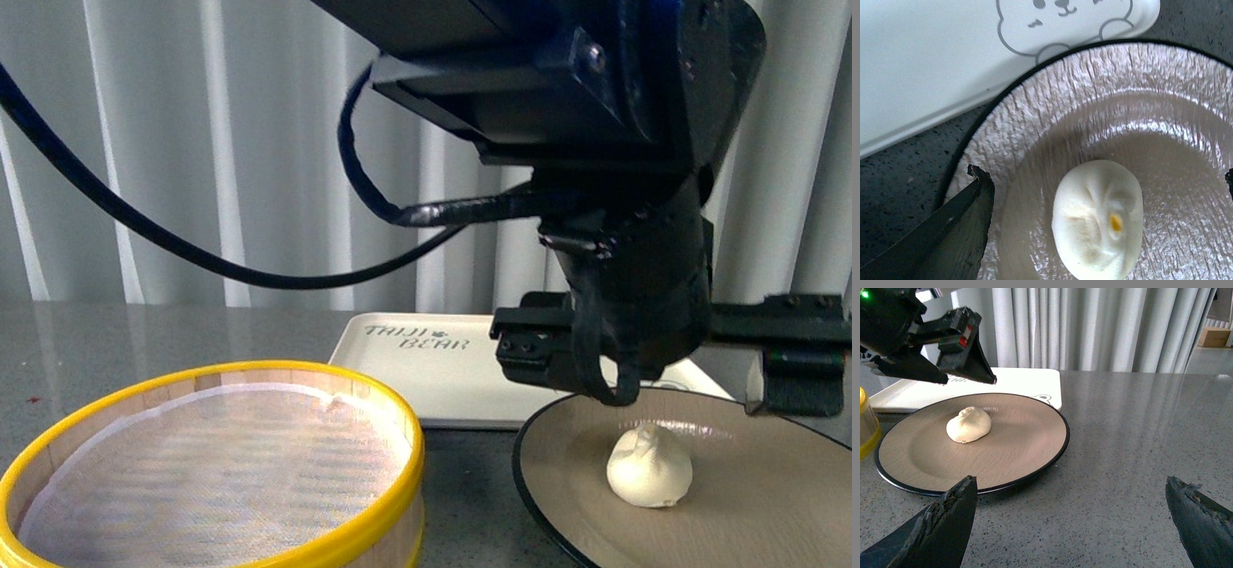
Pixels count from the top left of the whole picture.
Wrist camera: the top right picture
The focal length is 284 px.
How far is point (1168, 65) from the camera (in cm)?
16.6
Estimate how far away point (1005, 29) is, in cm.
21.0
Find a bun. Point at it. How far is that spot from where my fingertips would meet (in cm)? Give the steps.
Where the fingertips would meet: at (1107, 179), depth ≈ 10.2 cm
Bun: at (1097, 219), depth ≈ 13.2 cm
Forward = object depth - fingertip depth = 13.2 - 10.2 = 3.0 cm
Right of the fingertips ≈ -0.2 cm
Down from the fingertips ≈ 2.6 cm
Distance = √(forward² + right² + down²) = √(3.0² + (-0.2)² + 2.6²) = 4.0 cm
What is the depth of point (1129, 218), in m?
0.137
